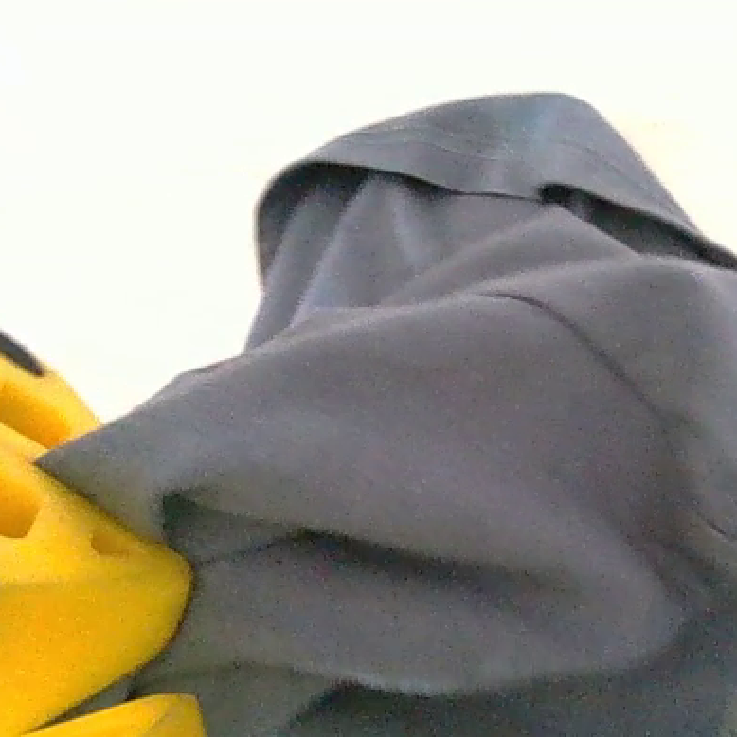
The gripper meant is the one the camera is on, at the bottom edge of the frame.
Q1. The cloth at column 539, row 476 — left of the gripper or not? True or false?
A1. false

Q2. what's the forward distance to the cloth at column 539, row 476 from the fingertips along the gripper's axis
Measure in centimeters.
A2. The remaining forward travel before the fingers are even with the cloth at column 539, row 476 is 4 centimeters.

